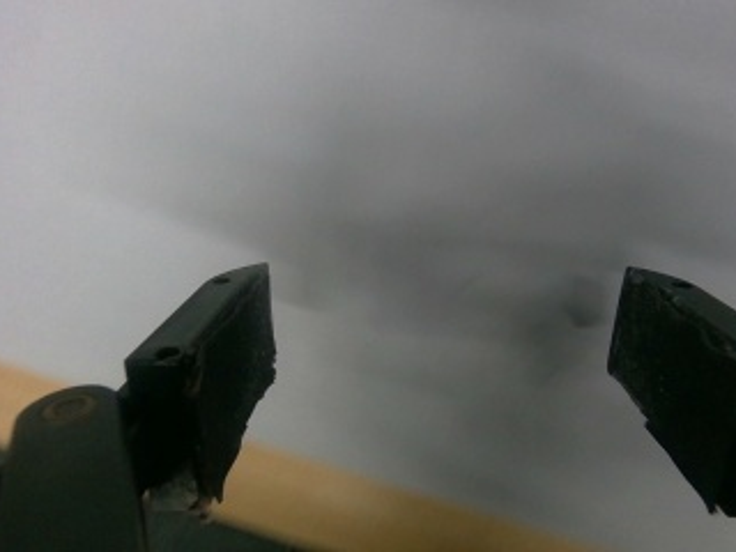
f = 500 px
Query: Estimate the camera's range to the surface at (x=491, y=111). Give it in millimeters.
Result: It's roughly 109 mm from the lens.
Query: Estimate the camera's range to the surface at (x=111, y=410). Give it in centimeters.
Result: Close to 6.3 cm.
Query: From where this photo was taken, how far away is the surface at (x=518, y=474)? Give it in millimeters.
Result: Somewhere near 134 mm.
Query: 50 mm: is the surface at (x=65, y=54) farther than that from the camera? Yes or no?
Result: Yes
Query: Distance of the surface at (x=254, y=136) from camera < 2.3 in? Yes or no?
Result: No
